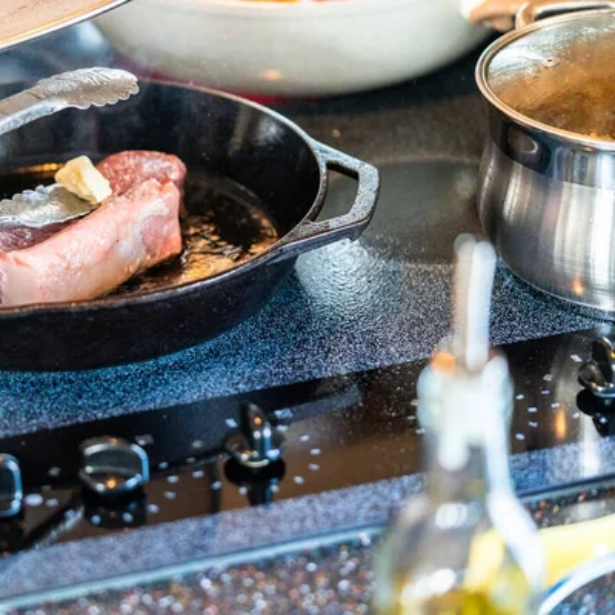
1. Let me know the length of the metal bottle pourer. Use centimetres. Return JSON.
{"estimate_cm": 10.2}
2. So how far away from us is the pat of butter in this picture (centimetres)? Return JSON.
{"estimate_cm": 108.7}
